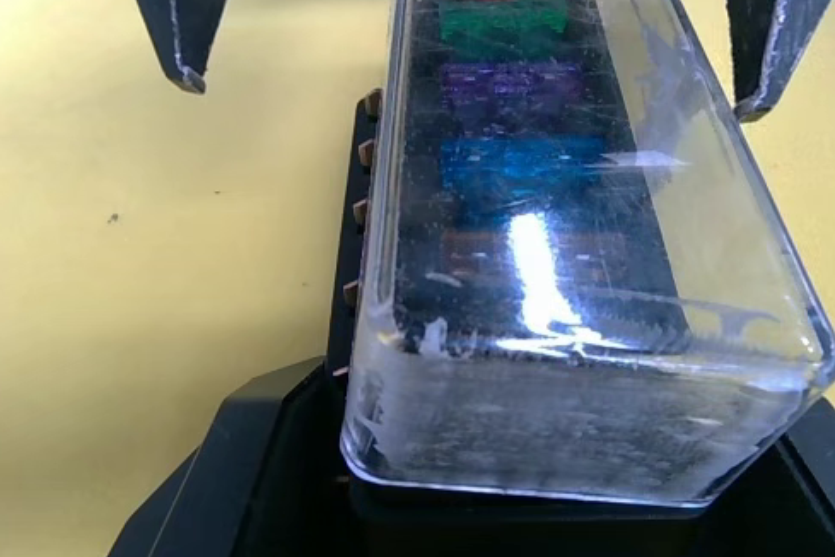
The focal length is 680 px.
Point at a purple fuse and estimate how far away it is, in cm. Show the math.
Pixel: (528, 93)
Endpoints: (445, 96), (581, 93)
Size in the image = √((581 - 445)² + (96 - 93)²) = 136 px
Physical size ≈ 1.8 cm
Depth = focal length × physical size / size in the image = 680 × 1.8 / 136 = 9.0 cm
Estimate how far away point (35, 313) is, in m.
0.123
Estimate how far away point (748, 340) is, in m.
0.066
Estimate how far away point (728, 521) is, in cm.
7.5
